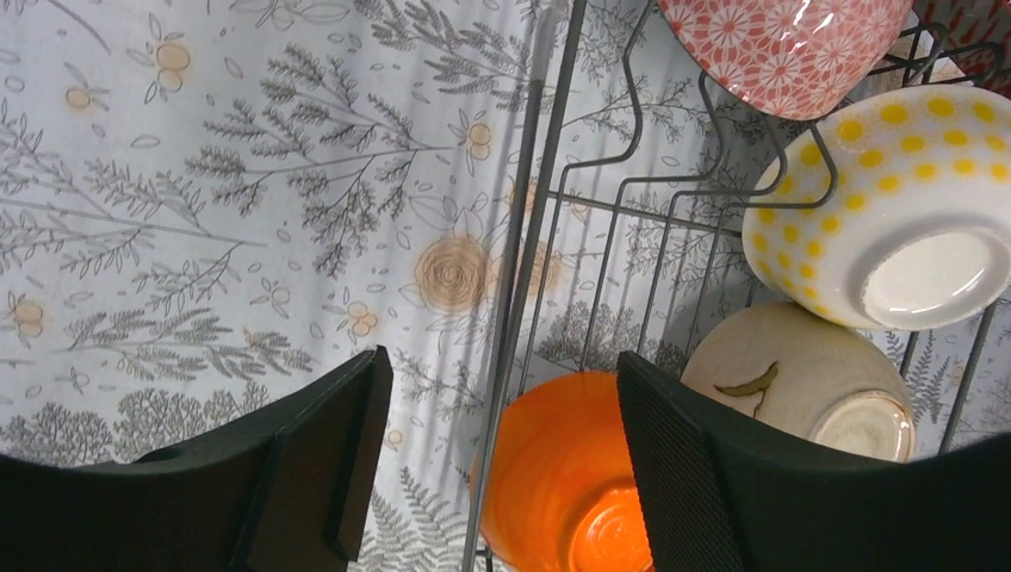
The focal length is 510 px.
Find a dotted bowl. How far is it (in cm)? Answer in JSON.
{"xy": [889, 259], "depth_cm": 20.3}
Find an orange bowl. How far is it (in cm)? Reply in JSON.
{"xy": [563, 524], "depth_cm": 21.9}
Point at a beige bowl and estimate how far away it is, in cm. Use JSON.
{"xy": [781, 364], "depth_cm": 24.3}
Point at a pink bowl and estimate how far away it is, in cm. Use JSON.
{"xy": [788, 50], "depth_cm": 18.7}
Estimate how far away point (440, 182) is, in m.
0.256
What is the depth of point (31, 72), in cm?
21.2
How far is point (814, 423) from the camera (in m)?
0.229
